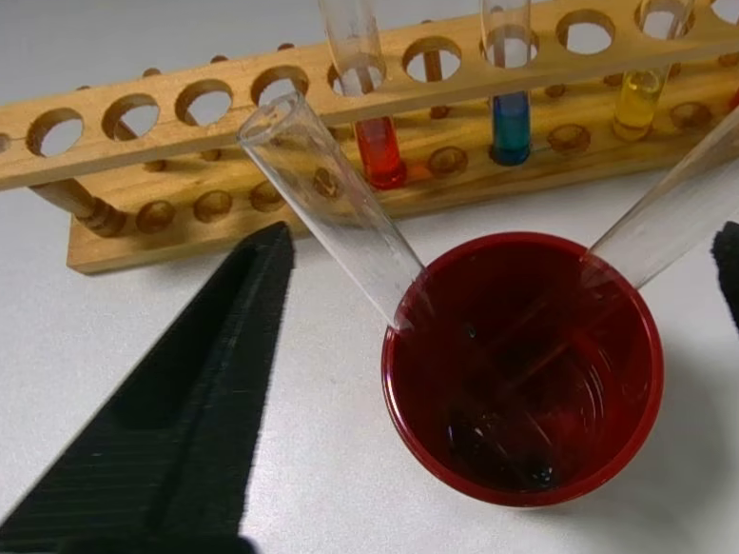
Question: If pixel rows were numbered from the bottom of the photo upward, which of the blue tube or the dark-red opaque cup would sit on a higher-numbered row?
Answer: the blue tube

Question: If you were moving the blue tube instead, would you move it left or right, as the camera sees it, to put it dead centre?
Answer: left

